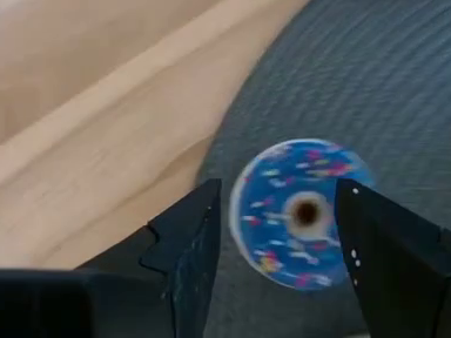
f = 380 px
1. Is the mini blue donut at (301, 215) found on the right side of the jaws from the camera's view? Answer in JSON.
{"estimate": true}
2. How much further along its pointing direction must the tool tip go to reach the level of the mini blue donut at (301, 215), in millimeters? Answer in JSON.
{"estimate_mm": 8}
